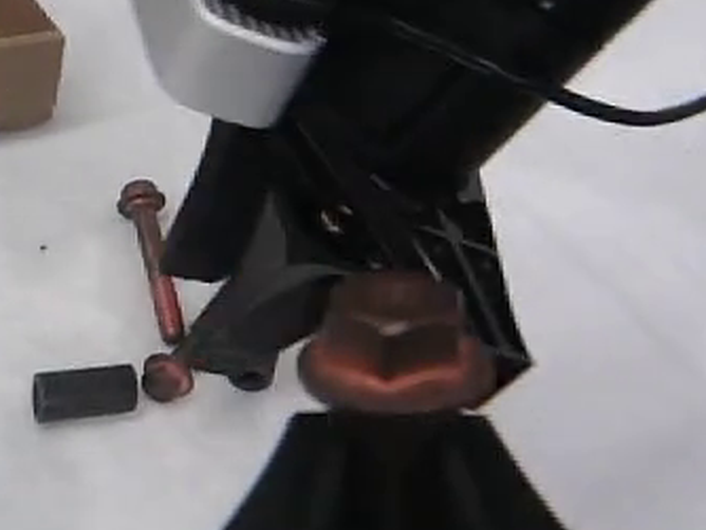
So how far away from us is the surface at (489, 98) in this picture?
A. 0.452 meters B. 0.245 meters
B.

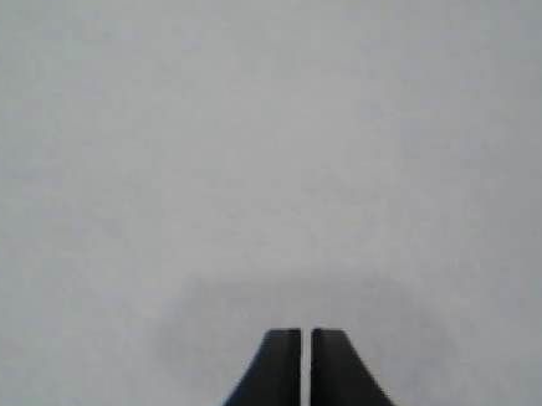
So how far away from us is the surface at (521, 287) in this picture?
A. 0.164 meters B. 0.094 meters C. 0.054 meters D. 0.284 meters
D.

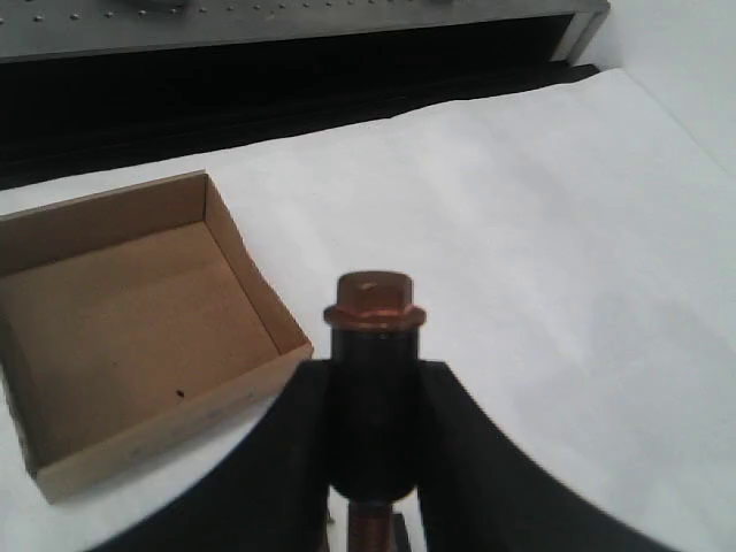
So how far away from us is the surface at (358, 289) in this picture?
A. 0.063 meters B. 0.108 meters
B.

